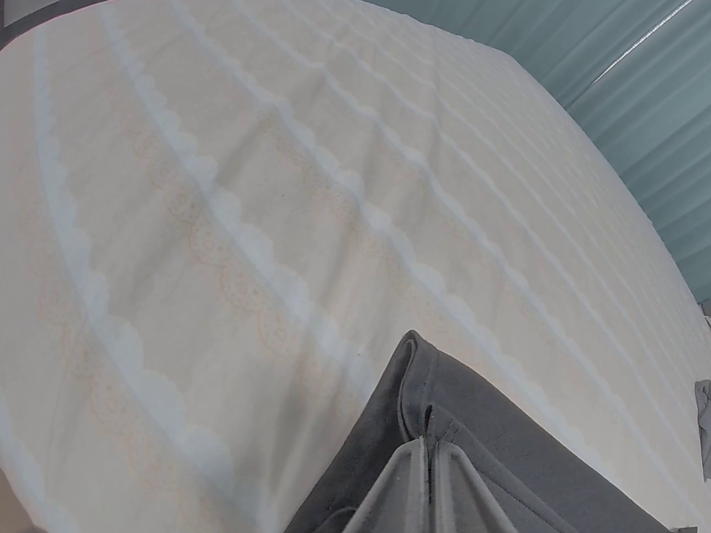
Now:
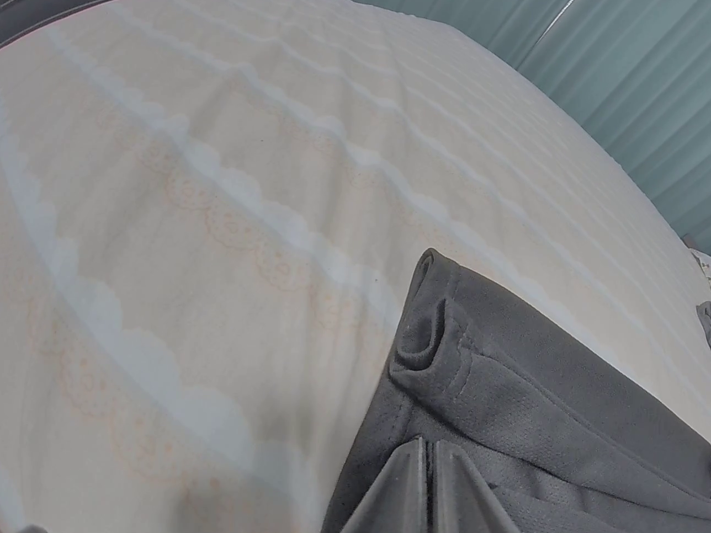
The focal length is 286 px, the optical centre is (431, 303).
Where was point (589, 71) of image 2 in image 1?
[638, 121]
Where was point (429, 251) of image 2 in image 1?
[411, 333]
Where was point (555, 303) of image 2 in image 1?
[531, 383]
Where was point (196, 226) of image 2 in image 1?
[211, 282]
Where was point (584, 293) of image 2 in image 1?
[567, 373]
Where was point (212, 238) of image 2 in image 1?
[224, 296]
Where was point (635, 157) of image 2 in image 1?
[668, 214]
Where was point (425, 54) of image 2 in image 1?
[472, 91]
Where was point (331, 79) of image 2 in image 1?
[365, 121]
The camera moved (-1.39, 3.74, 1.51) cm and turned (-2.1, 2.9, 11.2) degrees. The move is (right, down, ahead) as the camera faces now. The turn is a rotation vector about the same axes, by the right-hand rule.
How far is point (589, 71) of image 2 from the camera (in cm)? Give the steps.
Match in image 1: (638, 121)
Lens distortion: too large to triangulate
Estimated depth ≈ 104.4 cm
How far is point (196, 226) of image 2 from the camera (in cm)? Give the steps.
Match in image 1: (211, 282)
Lens distortion: too large to triangulate
Estimated depth ≈ 9.2 cm
